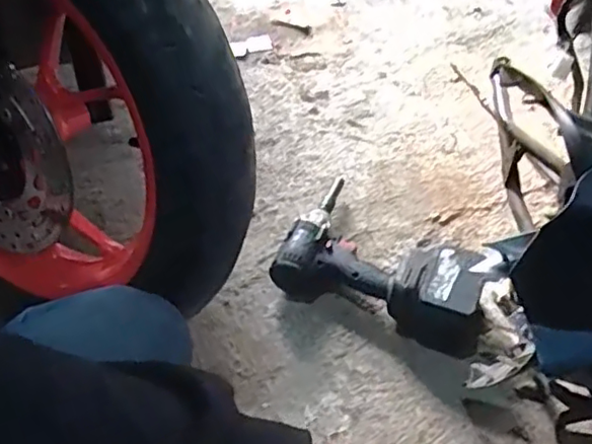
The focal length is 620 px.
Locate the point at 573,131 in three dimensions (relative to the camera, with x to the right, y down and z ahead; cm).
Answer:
(22.5, -7.4, 50.2)

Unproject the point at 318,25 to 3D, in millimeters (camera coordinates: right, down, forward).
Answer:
(48, -413, 1302)

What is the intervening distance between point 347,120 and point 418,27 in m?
0.357

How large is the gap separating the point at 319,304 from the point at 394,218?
0.638ft

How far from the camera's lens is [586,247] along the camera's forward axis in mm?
443

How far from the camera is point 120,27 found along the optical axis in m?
0.542

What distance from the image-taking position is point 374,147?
103.4 centimetres

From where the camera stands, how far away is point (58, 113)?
0.641 m

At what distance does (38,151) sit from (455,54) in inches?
34.83

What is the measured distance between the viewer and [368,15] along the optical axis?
4.360 feet

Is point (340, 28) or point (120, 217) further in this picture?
point (340, 28)

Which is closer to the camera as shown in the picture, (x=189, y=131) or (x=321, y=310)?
(x=189, y=131)

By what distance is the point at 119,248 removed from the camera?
0.686m

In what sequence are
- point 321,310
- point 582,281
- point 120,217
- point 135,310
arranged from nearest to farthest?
point 582,281 → point 135,310 → point 321,310 → point 120,217

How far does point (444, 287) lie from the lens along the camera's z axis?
745mm

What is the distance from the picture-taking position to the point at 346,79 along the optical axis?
1.178m

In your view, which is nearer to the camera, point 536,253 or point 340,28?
point 536,253

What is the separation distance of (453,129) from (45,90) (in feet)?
2.257

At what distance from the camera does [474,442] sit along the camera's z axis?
27.17 inches

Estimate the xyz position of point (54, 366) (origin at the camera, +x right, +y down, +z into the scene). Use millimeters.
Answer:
(-115, 69, 294)

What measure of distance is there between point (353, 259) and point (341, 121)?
35.2cm

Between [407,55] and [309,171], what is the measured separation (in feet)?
1.281

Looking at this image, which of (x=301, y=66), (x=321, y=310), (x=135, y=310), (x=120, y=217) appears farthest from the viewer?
(x=301, y=66)
